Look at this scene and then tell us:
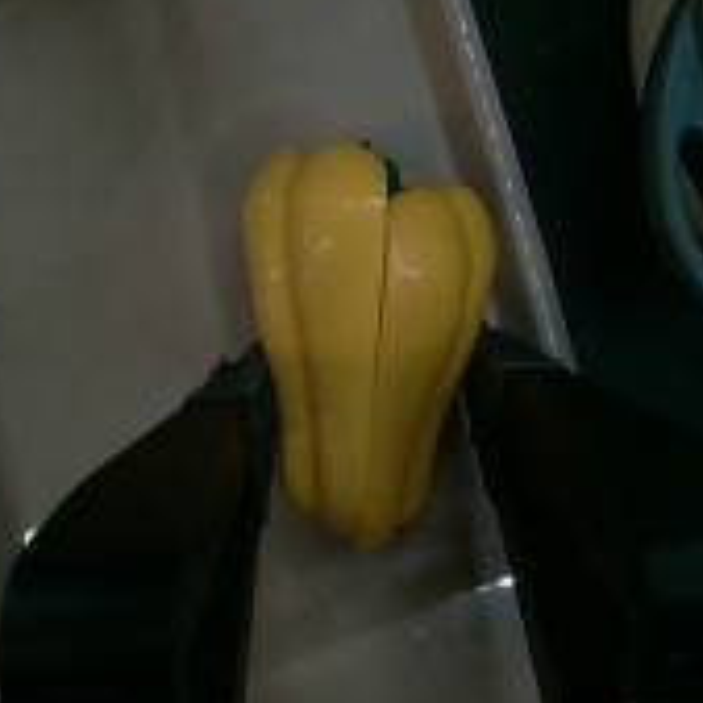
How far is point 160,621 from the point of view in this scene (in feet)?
0.234

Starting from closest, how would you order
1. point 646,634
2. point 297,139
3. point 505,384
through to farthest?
point 646,634
point 505,384
point 297,139

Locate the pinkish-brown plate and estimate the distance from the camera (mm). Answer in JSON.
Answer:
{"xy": [56, 135], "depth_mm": 157}

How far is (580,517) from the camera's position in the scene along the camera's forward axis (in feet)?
0.296

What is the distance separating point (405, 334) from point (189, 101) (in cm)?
7.7

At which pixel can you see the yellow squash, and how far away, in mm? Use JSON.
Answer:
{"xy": [368, 318], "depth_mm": 117}

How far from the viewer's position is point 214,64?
6.15 inches

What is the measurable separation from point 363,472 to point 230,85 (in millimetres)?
80

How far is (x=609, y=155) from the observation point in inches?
6.33

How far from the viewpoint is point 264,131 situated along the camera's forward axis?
6.14 inches

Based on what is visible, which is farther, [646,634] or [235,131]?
[235,131]

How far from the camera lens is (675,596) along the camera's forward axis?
7.3 cm

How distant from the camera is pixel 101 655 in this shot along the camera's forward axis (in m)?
0.071

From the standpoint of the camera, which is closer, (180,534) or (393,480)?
(180,534)

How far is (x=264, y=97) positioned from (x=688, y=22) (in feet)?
0.302

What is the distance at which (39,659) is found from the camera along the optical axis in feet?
0.234

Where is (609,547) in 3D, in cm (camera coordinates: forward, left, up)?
(8.3, -3.2, -1.8)

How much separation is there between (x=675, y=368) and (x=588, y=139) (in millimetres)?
47

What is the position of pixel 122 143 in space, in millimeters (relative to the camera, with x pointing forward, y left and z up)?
(157, 56, 38)
